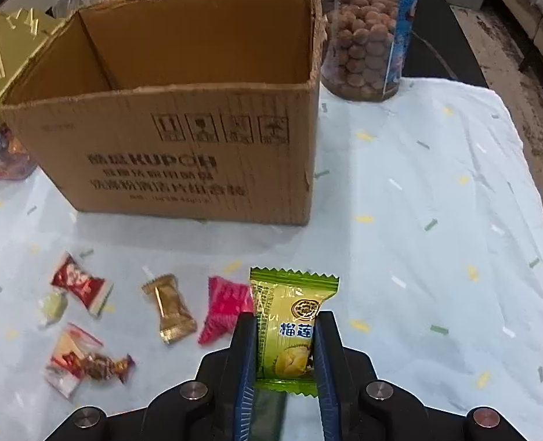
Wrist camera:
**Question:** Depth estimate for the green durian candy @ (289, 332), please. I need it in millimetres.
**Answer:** Roughly 113 millimetres.

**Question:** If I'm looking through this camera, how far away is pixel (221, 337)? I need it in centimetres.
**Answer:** It's roughly 26.3 centimetres from the lens.

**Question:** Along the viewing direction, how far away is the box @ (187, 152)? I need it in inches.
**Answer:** About 9.0 inches.

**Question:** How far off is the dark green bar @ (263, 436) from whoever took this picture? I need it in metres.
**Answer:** It's roughly 0.216 metres from the lens.

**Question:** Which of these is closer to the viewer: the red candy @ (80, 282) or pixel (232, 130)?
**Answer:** Pixel (232, 130) is the nearer one.

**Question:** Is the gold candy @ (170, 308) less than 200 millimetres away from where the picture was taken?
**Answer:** nope

